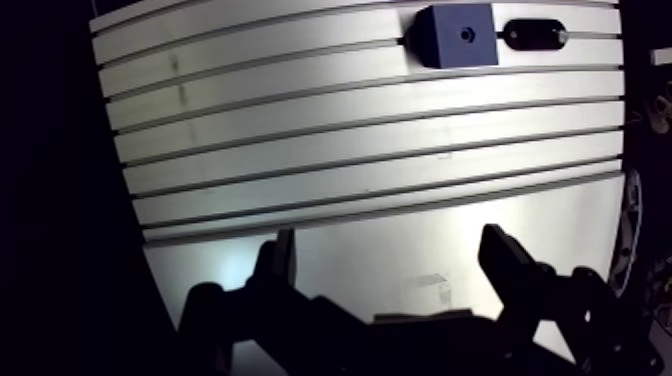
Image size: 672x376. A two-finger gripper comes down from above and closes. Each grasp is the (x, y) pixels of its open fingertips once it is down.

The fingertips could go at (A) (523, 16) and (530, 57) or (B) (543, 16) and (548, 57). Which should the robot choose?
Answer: B

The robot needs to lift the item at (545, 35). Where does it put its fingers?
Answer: [[544, 21], [552, 54]]

